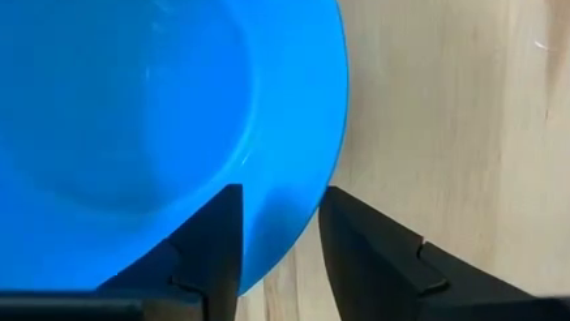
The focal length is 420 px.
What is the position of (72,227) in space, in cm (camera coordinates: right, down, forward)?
(-6.8, 2.1, 13.0)

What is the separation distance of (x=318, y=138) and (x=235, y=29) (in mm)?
50

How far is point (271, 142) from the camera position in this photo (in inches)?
4.88

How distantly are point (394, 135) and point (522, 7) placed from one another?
6.0 centimetres

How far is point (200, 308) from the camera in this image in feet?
0.17

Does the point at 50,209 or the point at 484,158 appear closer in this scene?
the point at 50,209

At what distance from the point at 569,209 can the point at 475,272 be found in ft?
0.42

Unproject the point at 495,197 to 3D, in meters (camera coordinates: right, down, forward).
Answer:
(0.077, 0.013, 0.163)

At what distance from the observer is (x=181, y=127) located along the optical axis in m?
0.14

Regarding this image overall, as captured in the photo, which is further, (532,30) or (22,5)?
(532,30)

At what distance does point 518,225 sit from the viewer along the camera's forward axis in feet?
0.55

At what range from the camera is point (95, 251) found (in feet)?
0.42

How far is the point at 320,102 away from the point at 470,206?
9.0cm

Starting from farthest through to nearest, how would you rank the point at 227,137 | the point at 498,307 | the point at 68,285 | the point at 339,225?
1. the point at 227,137
2. the point at 68,285
3. the point at 339,225
4. the point at 498,307

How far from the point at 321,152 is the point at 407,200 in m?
0.07

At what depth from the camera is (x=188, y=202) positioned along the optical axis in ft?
0.46

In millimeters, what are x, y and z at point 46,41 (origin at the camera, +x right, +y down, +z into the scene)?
(-74, -37, 123)

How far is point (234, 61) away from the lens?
13.1cm

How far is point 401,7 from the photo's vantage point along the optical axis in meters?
0.14

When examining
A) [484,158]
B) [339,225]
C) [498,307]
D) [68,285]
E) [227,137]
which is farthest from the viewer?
[484,158]

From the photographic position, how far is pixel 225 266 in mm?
72

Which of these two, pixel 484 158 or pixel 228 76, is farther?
pixel 484 158

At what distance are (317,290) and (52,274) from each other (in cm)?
9.1
